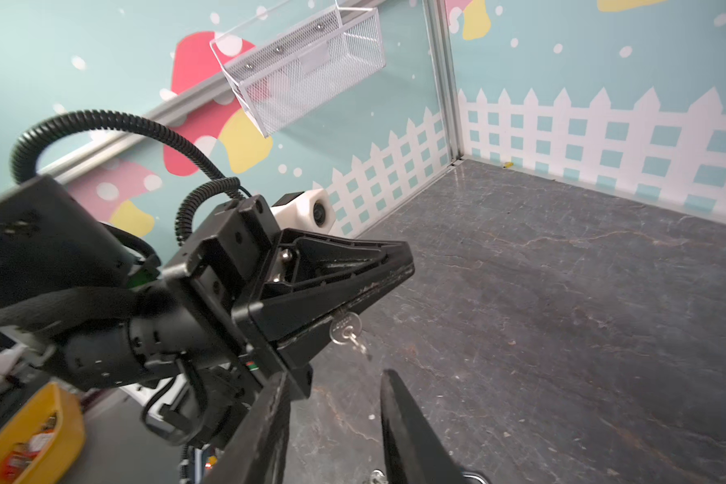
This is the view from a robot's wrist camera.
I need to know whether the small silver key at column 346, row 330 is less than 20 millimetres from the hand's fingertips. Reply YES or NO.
NO.
